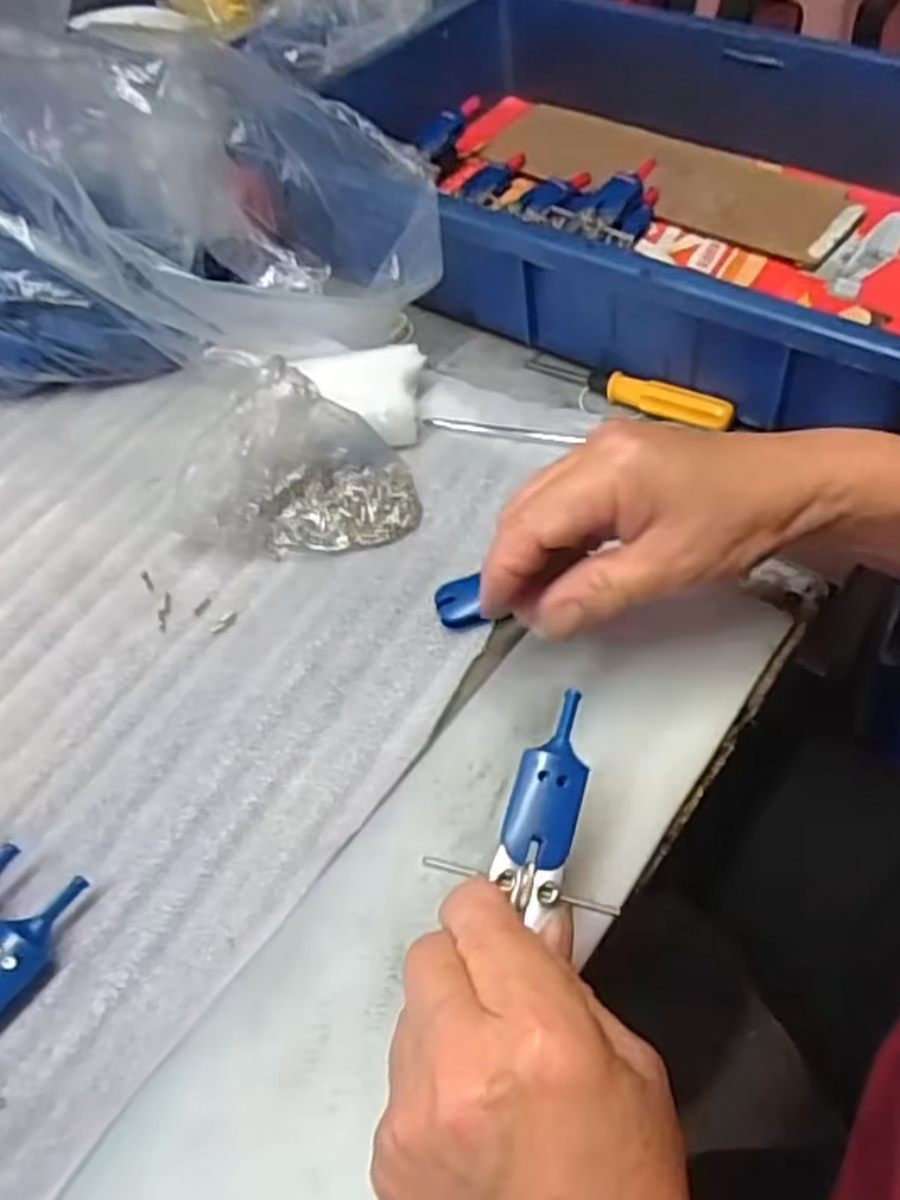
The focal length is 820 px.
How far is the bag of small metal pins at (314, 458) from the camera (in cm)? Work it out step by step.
Edge pixels: (175, 500), (421, 500)
Real span across the view ≈ 11.1 cm
Apparent span = 421 − 175 = 246 px
Depth = focal length × real span / apparent span = 820 × 11.1 / 246 = 37.0 cm
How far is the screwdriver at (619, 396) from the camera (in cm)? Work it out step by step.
Edge pixels: (529, 367), (736, 413)
Real span across the view ≈ 11.4 cm
Apparent span = √((736 − 529)² + (413 − 367)²) = 212 px
Depth = focal length × real span / apparent span = 820 × 11.4 / 212 = 44.1 cm
